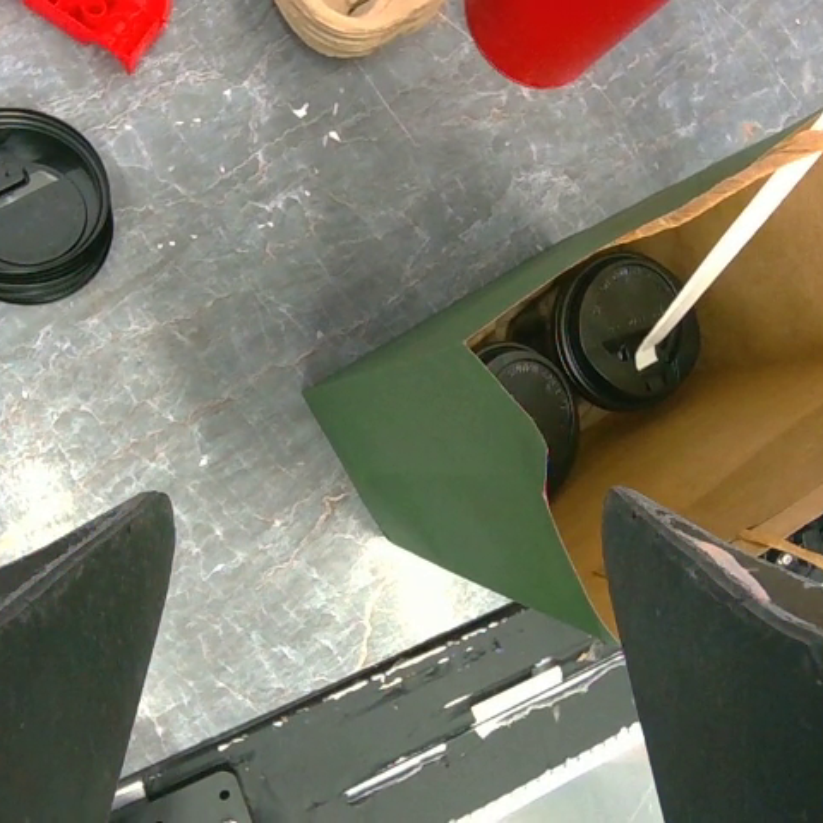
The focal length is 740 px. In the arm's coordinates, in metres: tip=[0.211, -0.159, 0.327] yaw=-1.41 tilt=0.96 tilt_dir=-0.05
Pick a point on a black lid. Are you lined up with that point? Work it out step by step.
Black lid: pixel (6, 184)
Spot straight below the gripper: (238, 469)
Error right in the image ≈ -0.124 m
Error up in the image ≈ 0.150 m
Image right, in the arm's axes = (cos(yaw), sin(yaw)) = (cos(-1.41), sin(-1.41)) = (0.160, -0.987)
Image up, in the arm's axes = (-sin(yaw), cos(yaw)) = (0.987, 0.160)
Move = error right × image right + error up × image up = -0.124 × (0.160, -0.987) + 0.150 × (0.987, 0.160) = (0.128, 0.146) m
New position = tip + move = (0.211, -0.159) + (0.128, 0.146) = (0.339, -0.013) m
Length of the move = √(0.128² + 0.146²) = 0.194 m
Lined up (within 0.02 m)? 0.194 ≥ 0.02, so no
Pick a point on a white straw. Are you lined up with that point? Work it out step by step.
White straw: pixel (717, 264)
Spot straight below the gripper: (238, 469)
Error right in the image ≈ 0.189 m
Error up in the image ≈ 0.092 m
Image right, in the arm's axes = (cos(yaw), sin(yaw)) = (cos(-1.41), sin(-1.41)) = (0.160, -0.987)
Image up, in the arm's axes = (-sin(yaw), cos(yaw)) = (0.987, 0.160)
Move = error right × image right + error up × image up = 0.189 × (0.160, -0.987) + 0.092 × (0.987, 0.160) = (0.121, -0.172) m
New position = tip + move = (0.211, -0.159) + (0.121, -0.172) = (0.332, -0.331) m
Length of the move = √(0.121² + (-0.172)²) = 0.210 m
Lined up (within 0.02 m)? 0.210 ≥ 0.02, so no
